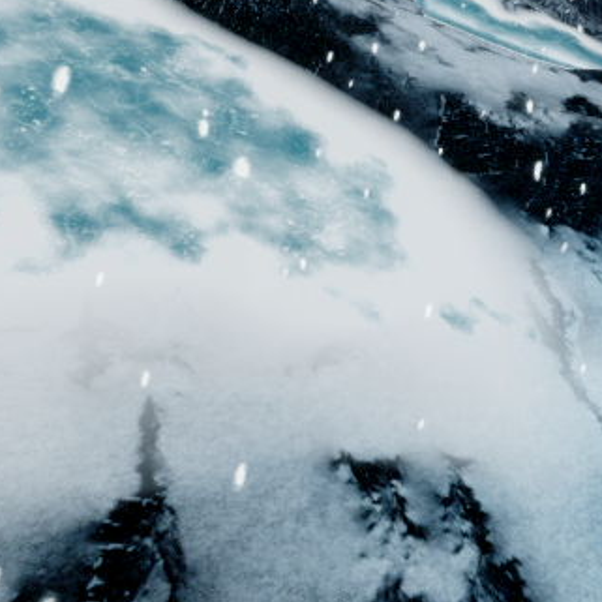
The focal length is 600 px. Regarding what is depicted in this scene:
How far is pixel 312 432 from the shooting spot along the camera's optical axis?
391 cm

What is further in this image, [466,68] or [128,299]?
[466,68]

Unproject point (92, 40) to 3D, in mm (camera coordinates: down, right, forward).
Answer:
(-2788, -2189, 6460)

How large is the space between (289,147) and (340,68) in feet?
5.05

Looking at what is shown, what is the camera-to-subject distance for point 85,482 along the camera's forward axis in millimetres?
3329

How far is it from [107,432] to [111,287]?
3.89 feet

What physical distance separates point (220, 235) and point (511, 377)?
2.70 m

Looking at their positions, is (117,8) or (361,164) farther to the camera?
(117,8)

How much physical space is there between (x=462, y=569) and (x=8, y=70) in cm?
570

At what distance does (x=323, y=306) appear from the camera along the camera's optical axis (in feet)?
16.0

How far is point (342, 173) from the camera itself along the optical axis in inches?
246

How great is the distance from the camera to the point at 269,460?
3665 mm

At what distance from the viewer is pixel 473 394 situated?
462 centimetres

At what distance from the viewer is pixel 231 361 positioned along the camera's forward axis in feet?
13.6

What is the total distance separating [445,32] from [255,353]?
6.63 metres

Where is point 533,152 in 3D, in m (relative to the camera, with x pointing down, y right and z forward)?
(-1.74, 2.74, 6.76)

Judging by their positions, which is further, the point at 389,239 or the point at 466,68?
the point at 466,68

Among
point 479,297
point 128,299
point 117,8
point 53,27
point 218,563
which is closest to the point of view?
point 218,563

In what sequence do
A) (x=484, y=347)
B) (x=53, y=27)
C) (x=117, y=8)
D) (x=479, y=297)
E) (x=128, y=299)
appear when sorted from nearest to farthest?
(x=128, y=299), (x=484, y=347), (x=479, y=297), (x=53, y=27), (x=117, y=8)

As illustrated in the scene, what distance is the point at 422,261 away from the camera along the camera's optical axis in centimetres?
564

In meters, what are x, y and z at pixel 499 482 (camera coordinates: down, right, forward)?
(1.23, 1.37, 4.06)

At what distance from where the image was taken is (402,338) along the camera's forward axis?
4.82 meters

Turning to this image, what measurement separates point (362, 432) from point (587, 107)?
6216 millimetres
